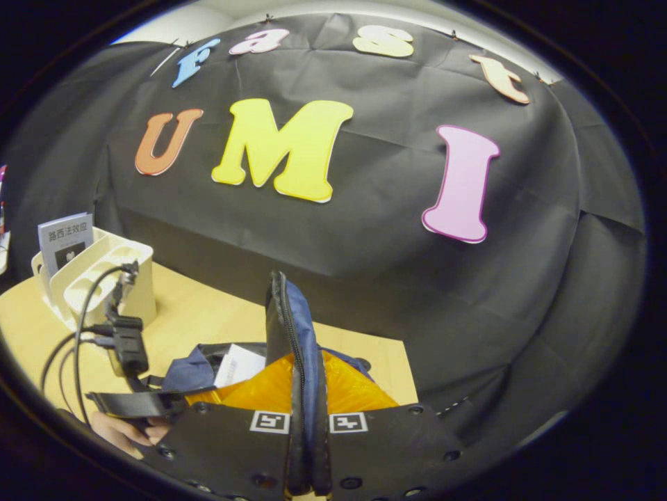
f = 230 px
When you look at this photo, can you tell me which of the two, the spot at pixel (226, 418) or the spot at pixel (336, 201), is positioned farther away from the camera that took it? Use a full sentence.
Of the two, the spot at pixel (226, 418) and the spot at pixel (336, 201), the farther is the spot at pixel (336, 201).

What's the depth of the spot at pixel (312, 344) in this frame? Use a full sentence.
The camera is separated from the spot at pixel (312, 344) by 12.6 cm.

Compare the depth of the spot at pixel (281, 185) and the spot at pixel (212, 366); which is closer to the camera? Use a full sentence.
Of the spot at pixel (281, 185) and the spot at pixel (212, 366), the lower depth value goes to the spot at pixel (212, 366).

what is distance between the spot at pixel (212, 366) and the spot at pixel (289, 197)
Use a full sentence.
Measured point to point, the spot at pixel (212, 366) and the spot at pixel (289, 197) are 45.0 cm apart.

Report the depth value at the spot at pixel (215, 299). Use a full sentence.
The z-distance from the camera to the spot at pixel (215, 299) is 57.7 cm.

